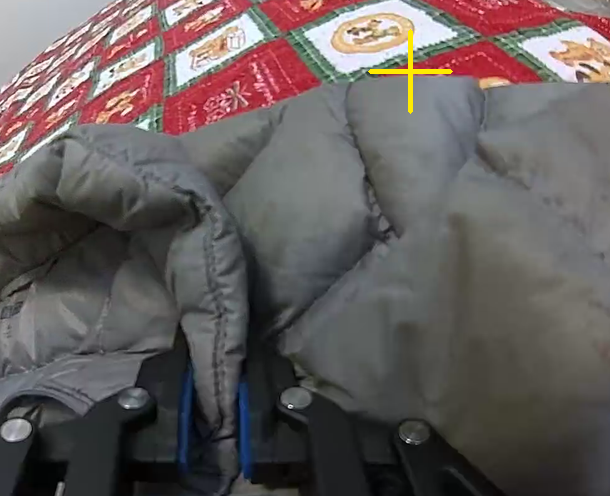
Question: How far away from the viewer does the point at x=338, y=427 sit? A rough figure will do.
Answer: 72 mm.

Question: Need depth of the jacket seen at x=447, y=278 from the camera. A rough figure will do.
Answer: 89 mm.

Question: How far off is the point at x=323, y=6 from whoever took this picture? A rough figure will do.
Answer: 245 mm.

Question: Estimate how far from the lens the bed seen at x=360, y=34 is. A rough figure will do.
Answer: 205 mm.

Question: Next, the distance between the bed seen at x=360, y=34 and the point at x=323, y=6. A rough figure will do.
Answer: 66 mm.

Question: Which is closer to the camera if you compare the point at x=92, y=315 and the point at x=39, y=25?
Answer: The point at x=92, y=315.

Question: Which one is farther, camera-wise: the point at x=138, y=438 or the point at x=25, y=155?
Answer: The point at x=25, y=155.

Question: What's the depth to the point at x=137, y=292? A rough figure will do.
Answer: 118 mm.

